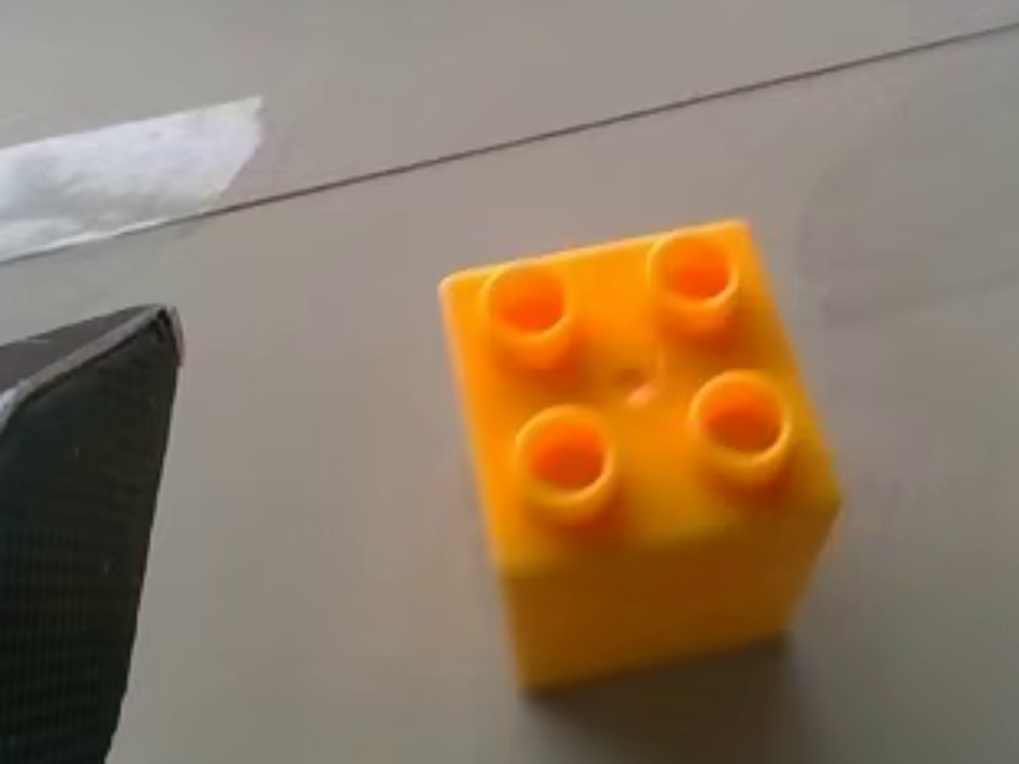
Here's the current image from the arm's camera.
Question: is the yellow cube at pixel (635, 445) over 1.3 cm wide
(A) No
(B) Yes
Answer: B

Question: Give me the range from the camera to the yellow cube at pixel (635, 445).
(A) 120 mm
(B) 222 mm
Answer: A

